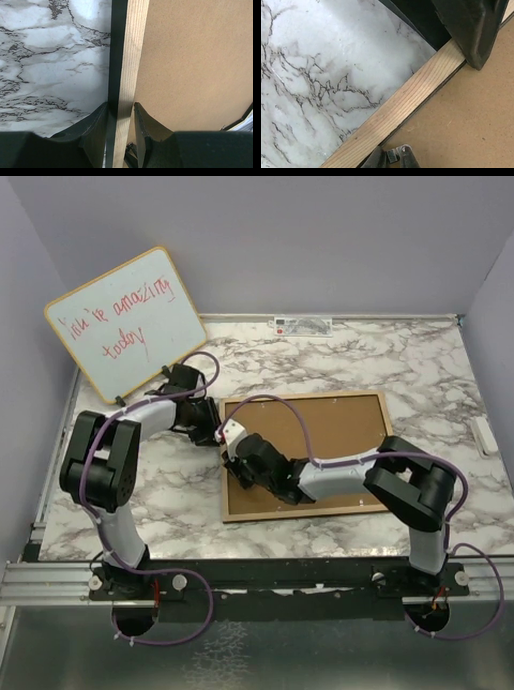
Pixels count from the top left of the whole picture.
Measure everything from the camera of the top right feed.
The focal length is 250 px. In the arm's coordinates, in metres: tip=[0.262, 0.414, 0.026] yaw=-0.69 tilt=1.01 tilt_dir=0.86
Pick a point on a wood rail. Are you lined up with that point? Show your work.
Wood rail: pixel (386, 116)
Where the gripper would land if lowered vertically: (397, 153)
Offset right in the image ≈ -0.006 m
Offset up in the image ≈ 0.022 m
Image right, in the arm's axes = (cos(yaw), sin(yaw)) = (cos(-0.69), sin(-0.69)) = (0.771, -0.637)
Image up, in the arm's axes = (-sin(yaw), cos(yaw)) = (0.637, 0.771)
Move = offset right * image right + offset up * image up = -0.006 * (0.771, -0.637) + 0.022 * (0.637, 0.771) = (0.009, 0.021) m
New position = tip + move = (0.262, 0.414) + (0.009, 0.021) = (0.271, 0.435) m
Distance to move = sqrt(0.009^2 + 0.021^2) = 0.023 m
Lined up (within 0.02 m)? 0.023 >= 0.02, so no
